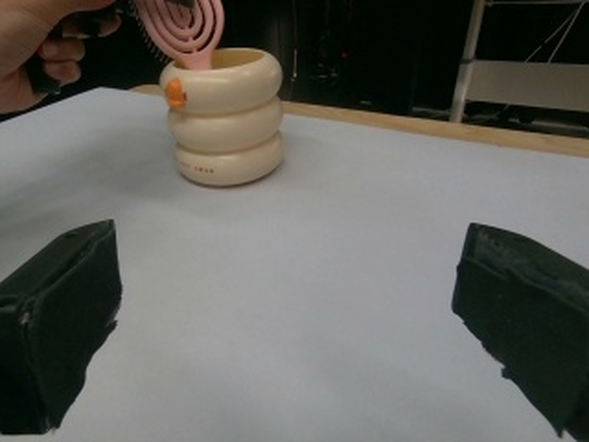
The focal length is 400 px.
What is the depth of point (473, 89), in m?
1.518
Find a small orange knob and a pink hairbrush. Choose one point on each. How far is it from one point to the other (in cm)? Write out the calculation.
Small orange knob: pixel (173, 93), depth ≈ 30.5 cm
Pink hairbrush: pixel (183, 23), depth ≈ 30.7 cm
Gap across the image ≈ 5.5 cm
Depth gap = 30.7 − 30.5 = 0.2 cm
Total distance = √(gap across the image² + depth gap²) = √(5.5² + 0.2²) = 5.5 cm
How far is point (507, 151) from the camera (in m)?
0.360
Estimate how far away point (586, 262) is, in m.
0.235
